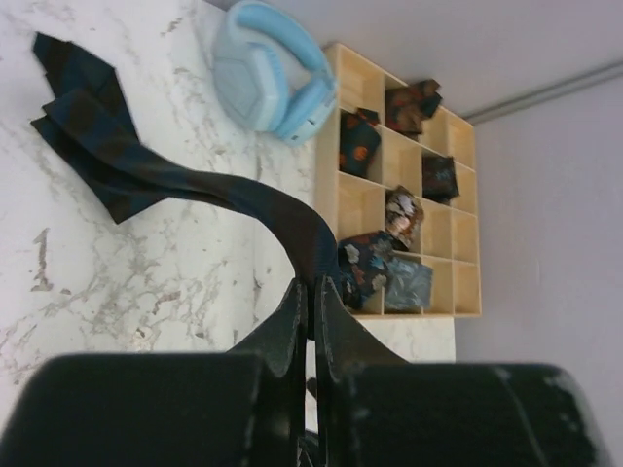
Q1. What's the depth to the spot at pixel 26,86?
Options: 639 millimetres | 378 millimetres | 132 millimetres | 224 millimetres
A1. 378 millimetres

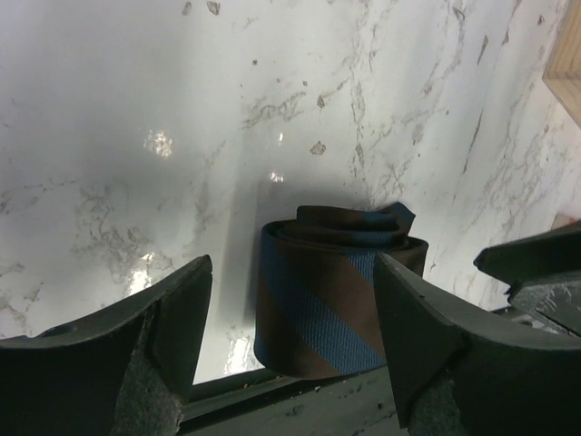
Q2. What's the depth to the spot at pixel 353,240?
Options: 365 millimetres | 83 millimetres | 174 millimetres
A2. 174 millimetres

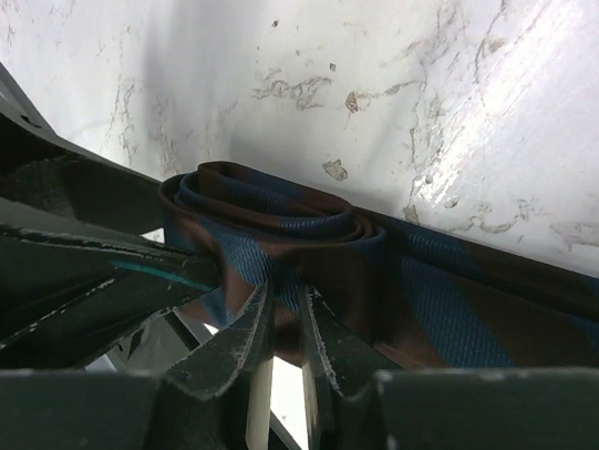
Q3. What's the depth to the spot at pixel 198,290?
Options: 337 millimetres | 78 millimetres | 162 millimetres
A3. 162 millimetres

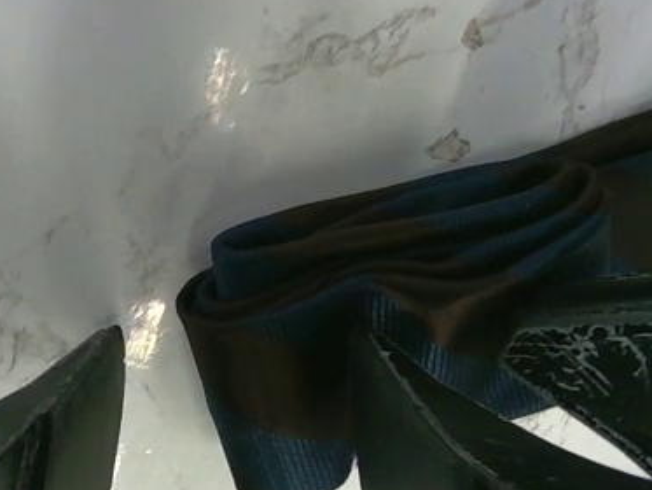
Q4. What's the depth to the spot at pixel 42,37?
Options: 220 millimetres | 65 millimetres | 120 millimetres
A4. 120 millimetres

